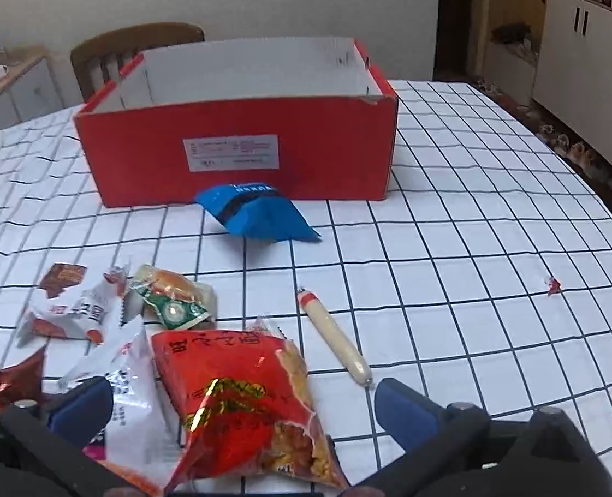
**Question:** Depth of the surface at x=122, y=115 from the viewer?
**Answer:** 295mm

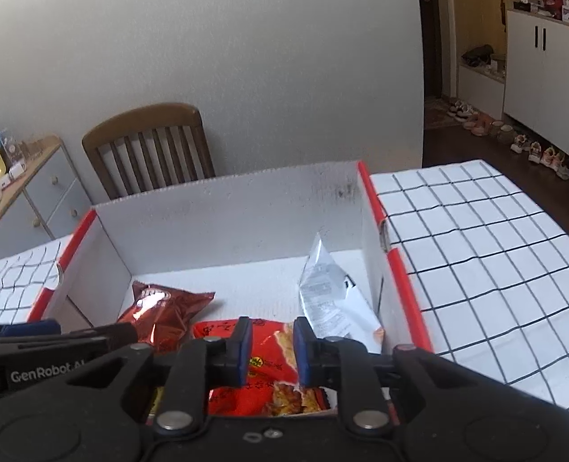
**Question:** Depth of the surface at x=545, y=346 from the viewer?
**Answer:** 212mm

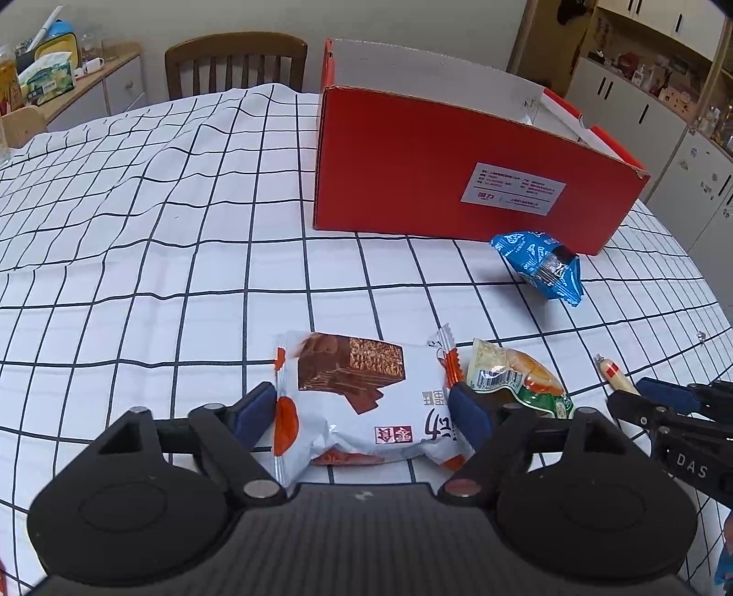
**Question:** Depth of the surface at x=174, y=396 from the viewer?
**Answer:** 148mm

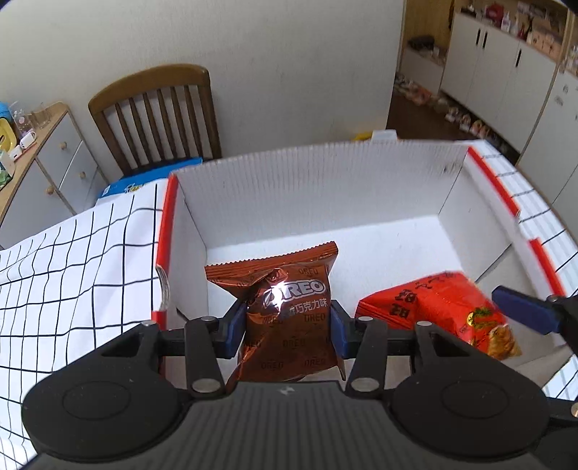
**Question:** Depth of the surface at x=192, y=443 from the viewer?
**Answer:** 39mm

